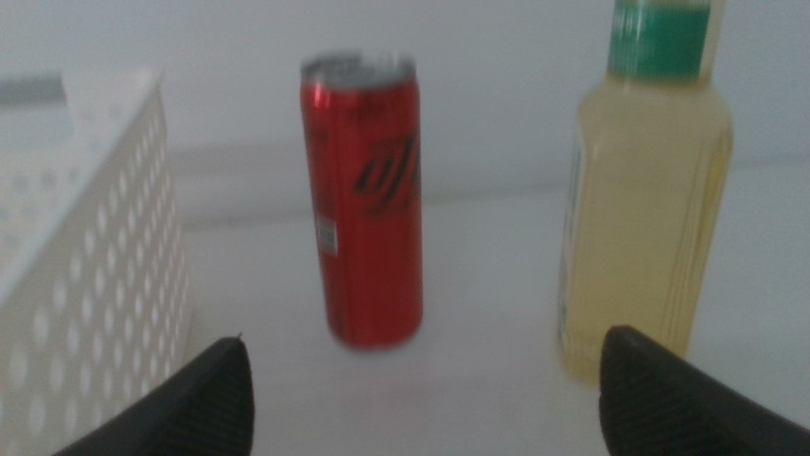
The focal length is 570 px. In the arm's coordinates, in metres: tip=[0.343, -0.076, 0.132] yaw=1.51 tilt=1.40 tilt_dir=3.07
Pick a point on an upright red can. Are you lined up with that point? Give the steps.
Upright red can: pixel (363, 200)
Going straight down, the gripper lands: below the picture
Gap right in the picture ≈ -0.021 m
Gap up in the picture ≈ 0.153 m
Picture right, in the arm's axes = (cos(yaw), sin(yaw)) = (cos(1.51), sin(1.51)) = (0.061, 0.998)
Picture up, in the arm's axes = (-sin(yaw), cos(yaw)) = (-0.998, 0.061)
Move = gap right * picture right + gap up * picture up = -0.021 * (0.061, 0.998) + 0.153 * (-0.998, 0.061) = (-0.154, -0.012) m
Goal = tip + move = (0.343, -0.076) + (-0.154, -0.012) = (0.189, -0.088) m
Length of the move = sqrt((-0.154)^2 + (-0.012)^2) = 0.154 m
Lined up (within 0.02 m)? 0.154 >= 0.02, so no
